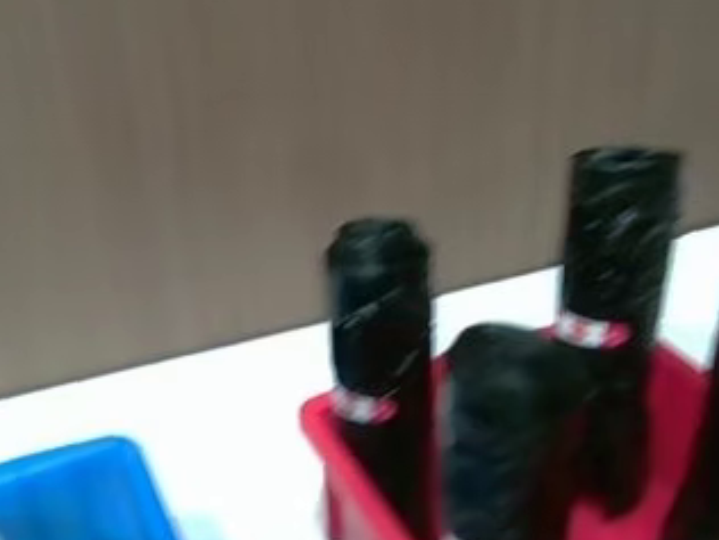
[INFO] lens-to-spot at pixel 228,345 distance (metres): 0.58
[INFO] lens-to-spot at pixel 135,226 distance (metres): 0.52
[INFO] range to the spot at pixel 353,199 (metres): 0.57
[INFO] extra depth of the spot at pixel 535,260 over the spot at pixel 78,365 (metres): 0.11
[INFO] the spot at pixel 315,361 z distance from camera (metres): 0.56
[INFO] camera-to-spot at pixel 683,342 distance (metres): 0.57
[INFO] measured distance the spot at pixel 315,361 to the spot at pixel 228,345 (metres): 0.06
